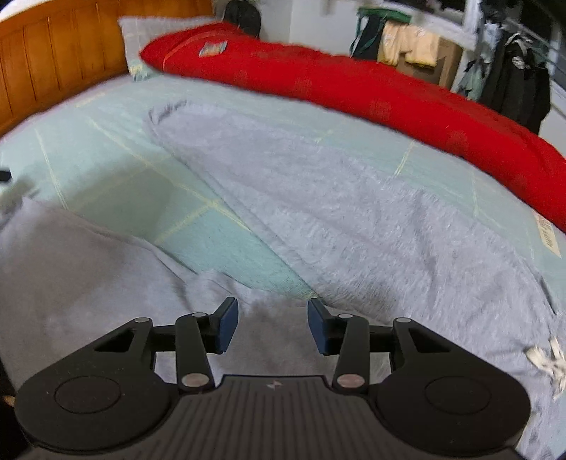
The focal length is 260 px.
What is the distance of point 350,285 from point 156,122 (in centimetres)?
50.1

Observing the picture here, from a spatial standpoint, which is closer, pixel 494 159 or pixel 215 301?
pixel 215 301

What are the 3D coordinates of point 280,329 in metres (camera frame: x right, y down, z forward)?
(0.001, 0.069, 0.207)

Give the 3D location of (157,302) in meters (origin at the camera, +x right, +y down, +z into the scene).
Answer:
(-0.109, 0.052, 0.216)

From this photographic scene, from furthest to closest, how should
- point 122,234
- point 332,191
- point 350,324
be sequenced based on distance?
point 332,191 → point 122,234 → point 350,324

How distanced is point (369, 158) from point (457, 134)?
27.0cm

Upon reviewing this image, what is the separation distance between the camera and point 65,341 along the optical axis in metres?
0.171

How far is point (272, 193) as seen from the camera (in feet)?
1.067

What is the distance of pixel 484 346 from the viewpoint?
0.187 metres

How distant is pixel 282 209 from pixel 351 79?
18.19 inches

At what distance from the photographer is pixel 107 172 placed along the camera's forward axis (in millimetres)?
353

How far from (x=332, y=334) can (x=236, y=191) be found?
0.262 meters

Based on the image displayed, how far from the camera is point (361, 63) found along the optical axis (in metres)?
0.703

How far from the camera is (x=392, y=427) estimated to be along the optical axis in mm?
40

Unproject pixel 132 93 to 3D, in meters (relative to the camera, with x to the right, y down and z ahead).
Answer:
(-0.496, -0.511, 0.681)

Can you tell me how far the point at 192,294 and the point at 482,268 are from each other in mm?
330

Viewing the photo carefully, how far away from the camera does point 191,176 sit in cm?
34.9

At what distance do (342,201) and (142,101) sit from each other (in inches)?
25.38

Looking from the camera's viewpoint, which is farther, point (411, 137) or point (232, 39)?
point (232, 39)

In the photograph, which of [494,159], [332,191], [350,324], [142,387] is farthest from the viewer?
[494,159]

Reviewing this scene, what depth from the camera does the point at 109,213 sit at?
0.954 ft

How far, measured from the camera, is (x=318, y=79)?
0.556 m

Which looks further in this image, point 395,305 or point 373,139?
point 373,139
